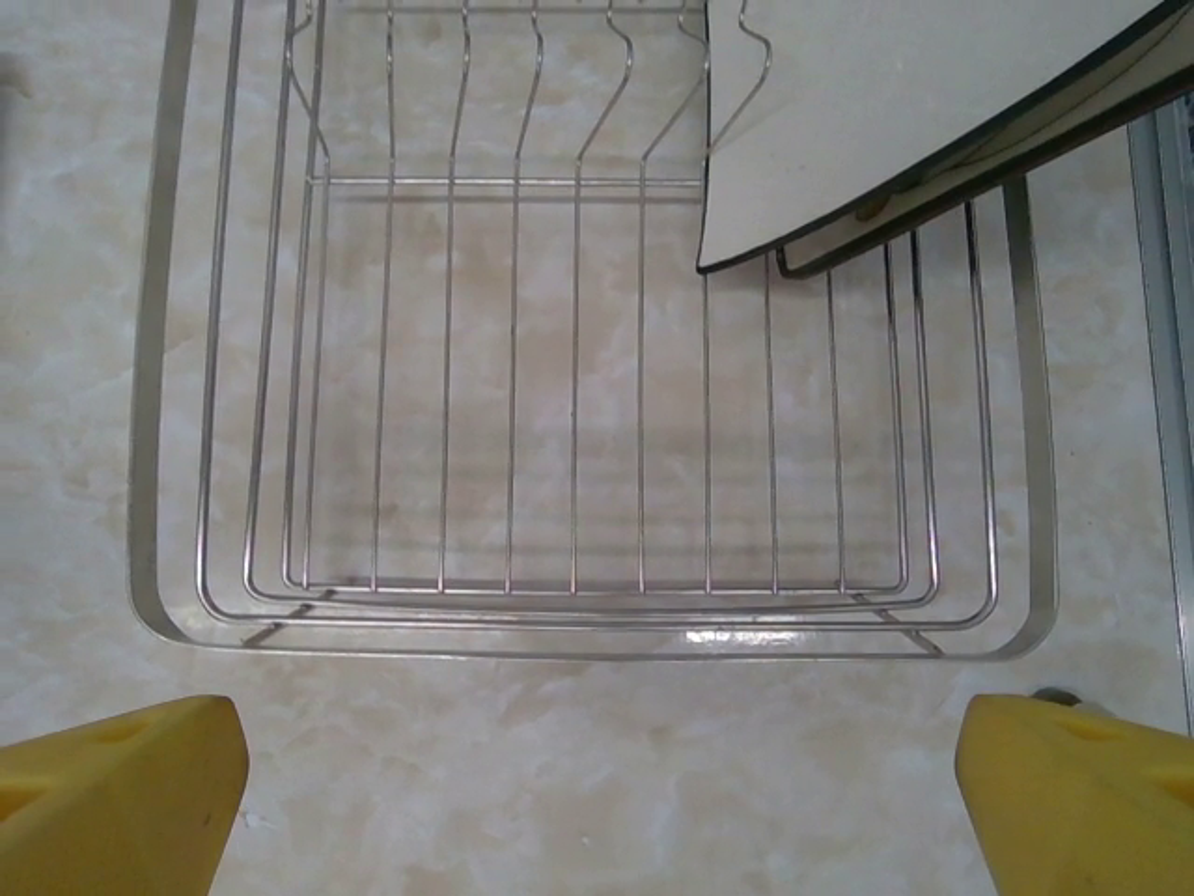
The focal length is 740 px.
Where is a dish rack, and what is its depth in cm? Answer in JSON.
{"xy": [454, 415], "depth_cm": 36.3}
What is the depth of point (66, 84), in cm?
38.7
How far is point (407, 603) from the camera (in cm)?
35.1
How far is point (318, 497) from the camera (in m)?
0.357
